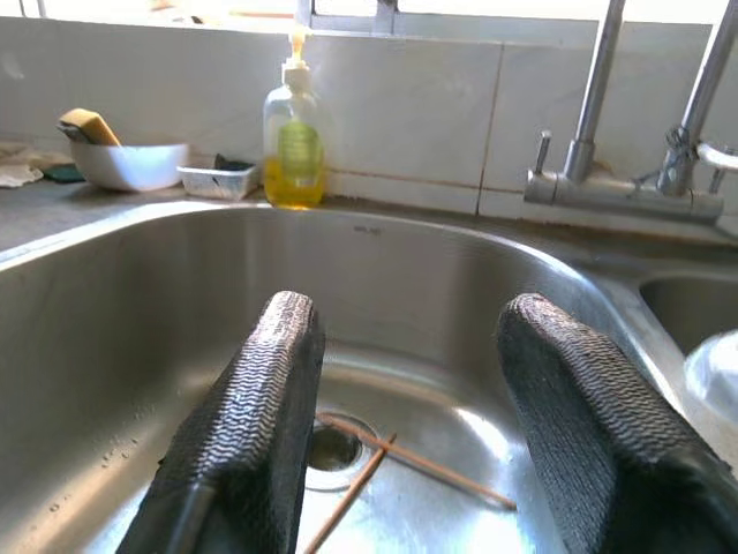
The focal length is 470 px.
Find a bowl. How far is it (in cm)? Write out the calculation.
Location: (119, 167)
Edges: (77, 166), (176, 168)
Apparent span = √((176 − 77)² + (168 − 166)²) = 99 px
Real span ≈ 10.8 cm
Distance = focal length × real span / apparent span = 470 × 10.8 / 99 = 51.3 cm
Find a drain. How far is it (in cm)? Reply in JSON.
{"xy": [337, 456], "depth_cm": 47.0}
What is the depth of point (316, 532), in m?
0.387
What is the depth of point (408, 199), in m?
0.569
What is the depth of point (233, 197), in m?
0.540
